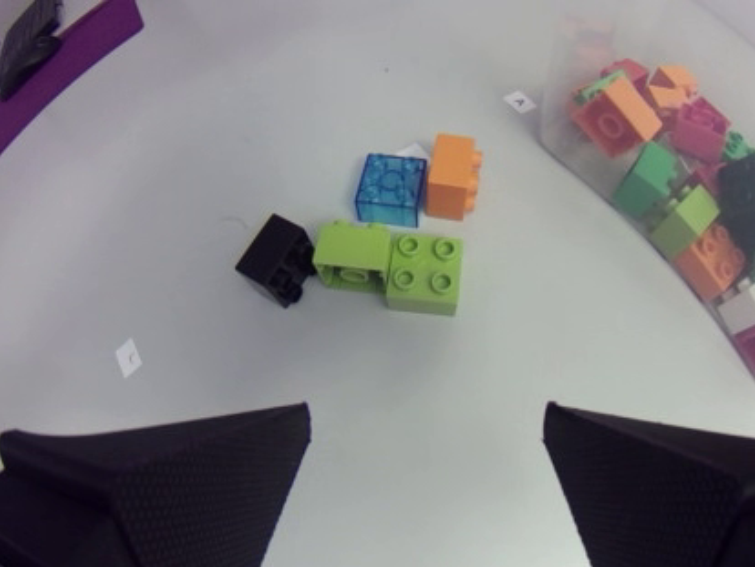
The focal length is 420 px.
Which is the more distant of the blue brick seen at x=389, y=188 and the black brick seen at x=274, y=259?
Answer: The blue brick, by depth.
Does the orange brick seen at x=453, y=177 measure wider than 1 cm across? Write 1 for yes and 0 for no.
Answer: 1
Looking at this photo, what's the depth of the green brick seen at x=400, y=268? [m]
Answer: Approximately 0.18 m.
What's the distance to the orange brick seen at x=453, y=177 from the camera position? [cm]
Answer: Around 18 cm.
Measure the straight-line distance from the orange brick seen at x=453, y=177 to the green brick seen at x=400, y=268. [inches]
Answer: They're about 2 in apart.
